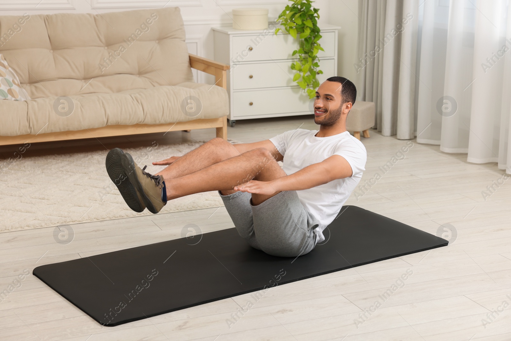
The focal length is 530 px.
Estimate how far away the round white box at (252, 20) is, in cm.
441.0
